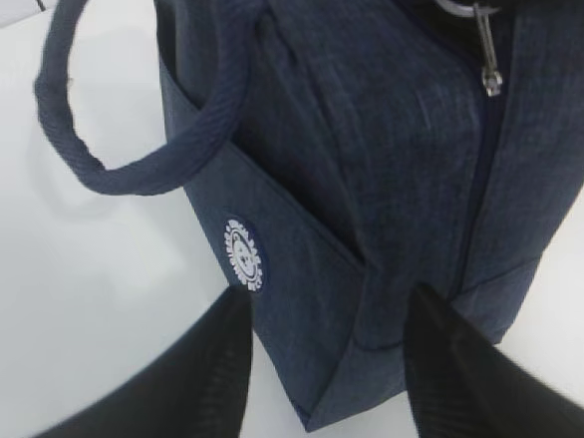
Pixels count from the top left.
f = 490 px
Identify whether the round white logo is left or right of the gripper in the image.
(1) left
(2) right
(1) left
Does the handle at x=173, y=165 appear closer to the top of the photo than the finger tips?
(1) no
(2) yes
(2) yes
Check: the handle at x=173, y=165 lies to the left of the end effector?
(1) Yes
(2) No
(1) Yes
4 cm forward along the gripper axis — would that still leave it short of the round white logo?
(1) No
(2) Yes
(2) Yes
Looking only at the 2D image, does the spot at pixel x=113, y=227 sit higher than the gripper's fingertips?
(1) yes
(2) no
(1) yes
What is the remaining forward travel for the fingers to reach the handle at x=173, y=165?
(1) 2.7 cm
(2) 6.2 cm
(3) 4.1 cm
(2) 6.2 cm
